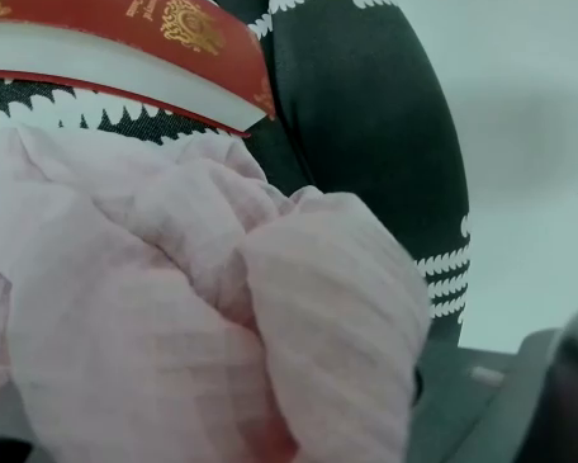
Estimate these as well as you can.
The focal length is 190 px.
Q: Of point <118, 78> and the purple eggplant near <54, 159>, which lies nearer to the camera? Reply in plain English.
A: This photo doesn't show any purple eggplant.
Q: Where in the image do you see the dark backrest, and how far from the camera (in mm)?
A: <366, 102>, 287 millimeters
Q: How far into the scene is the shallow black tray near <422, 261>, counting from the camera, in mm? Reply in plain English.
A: I can't answer that: there isn't a shallow black tray in the photo.
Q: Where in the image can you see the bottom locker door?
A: This photo doesn't show any bottom locker door.
